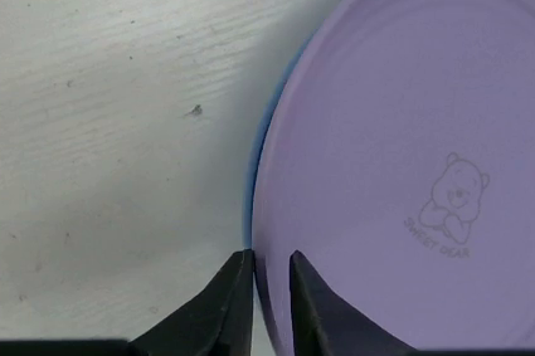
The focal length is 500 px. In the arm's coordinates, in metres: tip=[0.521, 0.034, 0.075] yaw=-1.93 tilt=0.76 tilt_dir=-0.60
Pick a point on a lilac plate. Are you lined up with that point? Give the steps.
Lilac plate: pixel (457, 157)
Going straight down, the gripper lands at: (255, 231)
Error right in the image ≈ 0.091 m
Error up in the image ≈ 0.021 m
Image right, in the arm's axes = (cos(yaw), sin(yaw)) = (cos(-1.93), sin(-1.93)) = (-0.352, -0.936)
Image up, in the arm's axes = (-sin(yaw), cos(yaw)) = (0.936, -0.352)
Move = error right · image right + error up · image up = 0.091 · (-0.352, -0.936) + 0.021 · (0.936, -0.352) = (-0.012, -0.093) m
Target = tip + move = (0.521, 0.034) + (-0.012, -0.093) = (0.509, -0.059) m
Length of the move = √((-0.012)² + (-0.093)²) = 0.094 m
Lined up (within 0.02 m)? 0.094 ≥ 0.02, so no
